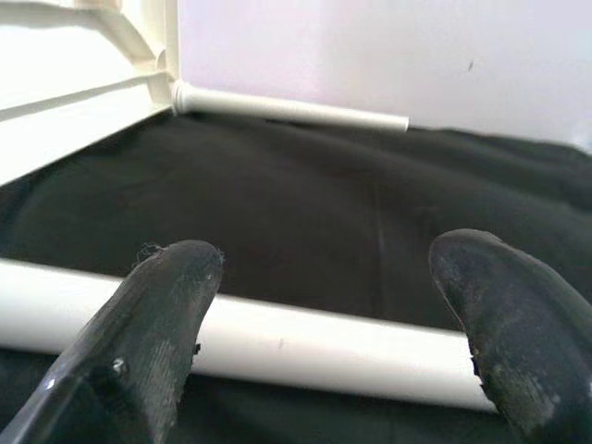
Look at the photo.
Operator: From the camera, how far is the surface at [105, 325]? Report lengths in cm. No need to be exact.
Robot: Its depth is about 6 cm.
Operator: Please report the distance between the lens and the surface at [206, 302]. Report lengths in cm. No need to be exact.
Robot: Its depth is about 9 cm.
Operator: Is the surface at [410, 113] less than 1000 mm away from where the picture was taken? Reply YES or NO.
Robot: YES
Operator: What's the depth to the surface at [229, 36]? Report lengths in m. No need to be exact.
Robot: Maybe 0.56 m.
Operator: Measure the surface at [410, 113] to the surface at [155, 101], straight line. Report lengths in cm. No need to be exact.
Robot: That's roughly 39 cm.
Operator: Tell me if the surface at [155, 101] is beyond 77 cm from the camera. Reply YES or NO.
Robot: NO
